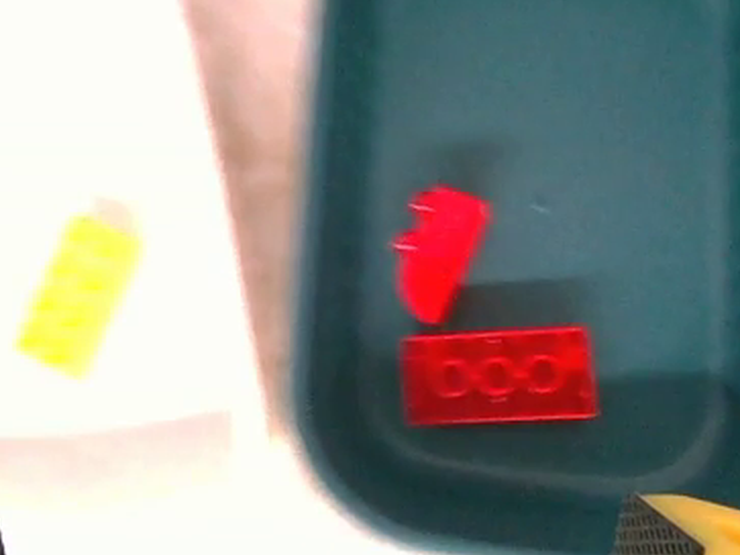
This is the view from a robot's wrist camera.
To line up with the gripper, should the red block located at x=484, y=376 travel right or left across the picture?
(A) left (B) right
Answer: A
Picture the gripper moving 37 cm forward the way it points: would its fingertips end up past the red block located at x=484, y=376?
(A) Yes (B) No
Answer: A
